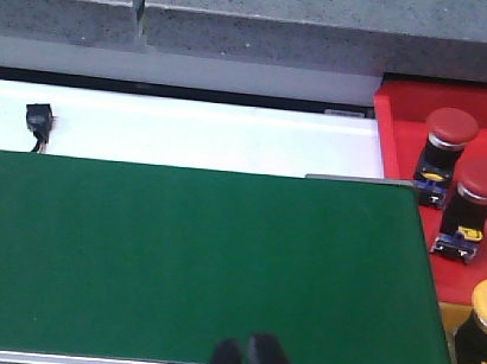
Camera-to-red button at [453, 125] range?
(1) 0.295 m
(2) 0.435 m
2
gripper aperture needed for the red button at [453, 125]?
(1) 0.008 m
(2) 0.017 m
(3) 0.036 m
(4) 0.075 m
3
